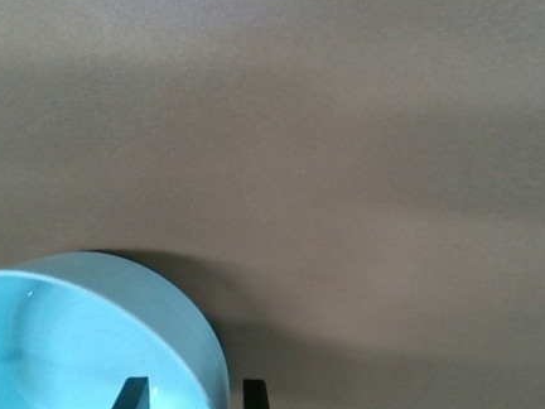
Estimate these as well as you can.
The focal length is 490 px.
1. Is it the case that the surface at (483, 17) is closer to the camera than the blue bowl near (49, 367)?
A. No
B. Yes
B
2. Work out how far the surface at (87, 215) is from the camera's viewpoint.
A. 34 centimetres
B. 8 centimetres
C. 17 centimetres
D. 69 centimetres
C
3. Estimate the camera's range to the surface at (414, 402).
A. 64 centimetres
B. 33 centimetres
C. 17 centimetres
C
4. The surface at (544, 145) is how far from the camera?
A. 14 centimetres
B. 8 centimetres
A
